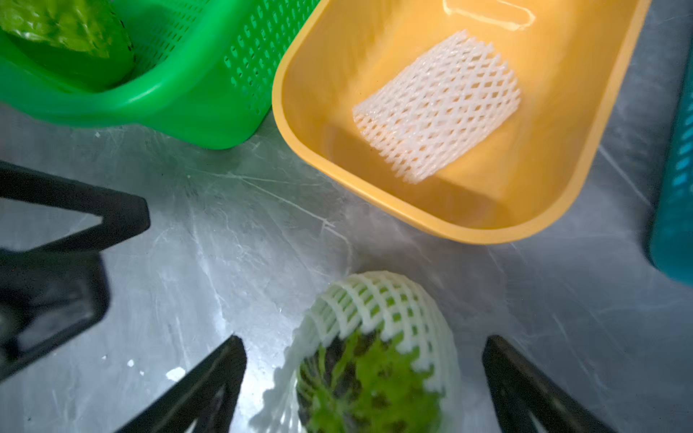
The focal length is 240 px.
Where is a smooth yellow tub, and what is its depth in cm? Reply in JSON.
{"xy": [468, 232], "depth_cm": 10.6}
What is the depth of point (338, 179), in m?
0.12
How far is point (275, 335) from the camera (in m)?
0.17
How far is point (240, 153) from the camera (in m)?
0.20
